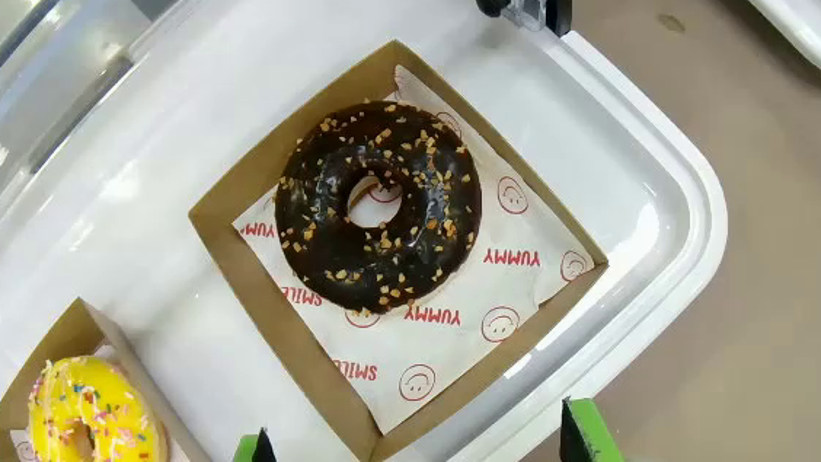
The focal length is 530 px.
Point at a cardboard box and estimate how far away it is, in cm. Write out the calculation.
Pixel: (370, 80)
Edges: (284, 122), (497, 376)
Span in the image = √((497 - 284)² + (376 - 122)²) = 331 px
Real span ≈ 14.8 cm
Distance from the camera = focal length · real span / span in the image = 530 · 14.8 / 331 = 23.7 cm
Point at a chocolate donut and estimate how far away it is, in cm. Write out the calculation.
Pixel: (379, 267)
Edges: (302, 280), (451, 131)
Span in the image = √((451 - 302)² + (280 - 131)²) = 211 px
Real span ≈ 9.0 cm
Distance from the camera = focal length · real span / span in the image = 530 · 9.0 / 211 = 22.6 cm
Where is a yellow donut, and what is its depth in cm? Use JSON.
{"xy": [98, 437], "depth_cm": 22.4}
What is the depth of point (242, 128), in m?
0.273
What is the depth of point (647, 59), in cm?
24.9
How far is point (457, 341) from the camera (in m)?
0.235
